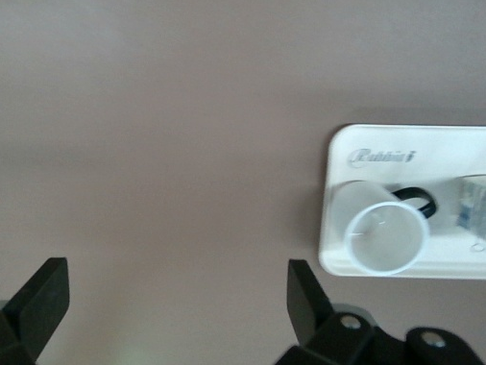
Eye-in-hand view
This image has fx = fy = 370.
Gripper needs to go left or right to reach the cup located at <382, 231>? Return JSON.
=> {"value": "right"}
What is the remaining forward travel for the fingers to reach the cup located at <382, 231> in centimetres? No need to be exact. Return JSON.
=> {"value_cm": 34}
